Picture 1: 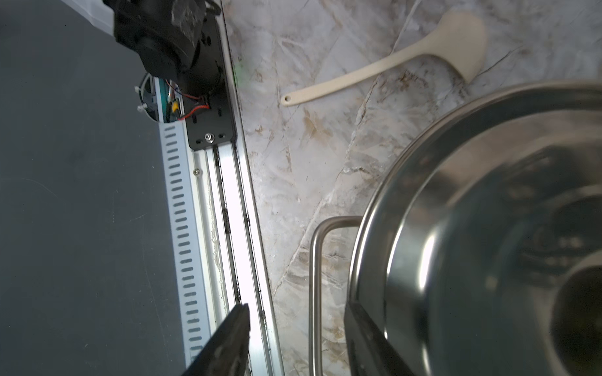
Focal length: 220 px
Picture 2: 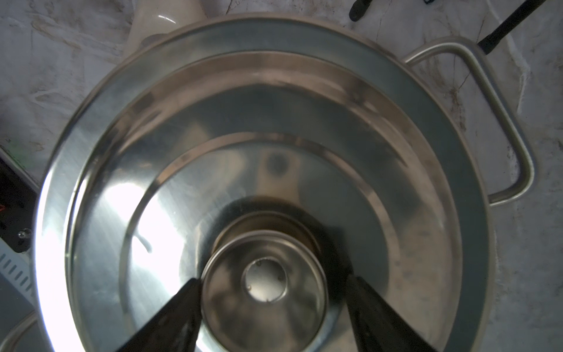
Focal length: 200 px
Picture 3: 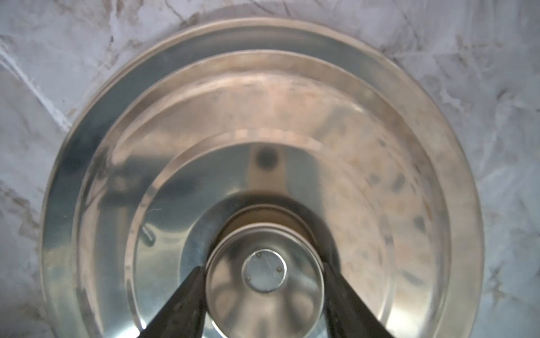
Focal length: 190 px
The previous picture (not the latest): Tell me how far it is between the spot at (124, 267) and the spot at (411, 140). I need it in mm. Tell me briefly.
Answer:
It's about 181 mm.
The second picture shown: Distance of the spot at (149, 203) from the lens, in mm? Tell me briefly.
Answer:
Its depth is about 115 mm.
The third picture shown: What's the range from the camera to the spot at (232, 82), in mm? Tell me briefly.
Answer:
I'd estimate 100 mm.
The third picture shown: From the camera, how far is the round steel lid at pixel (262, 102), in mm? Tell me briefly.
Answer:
Its depth is about 100 mm.
